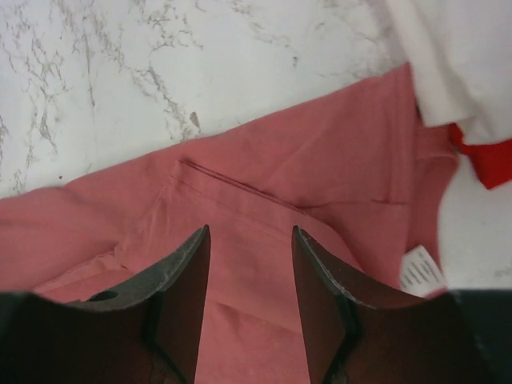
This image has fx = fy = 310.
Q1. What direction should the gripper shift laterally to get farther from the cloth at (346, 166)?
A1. Left

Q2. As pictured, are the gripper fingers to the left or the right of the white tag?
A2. Left

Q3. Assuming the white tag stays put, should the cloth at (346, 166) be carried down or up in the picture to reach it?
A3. Down

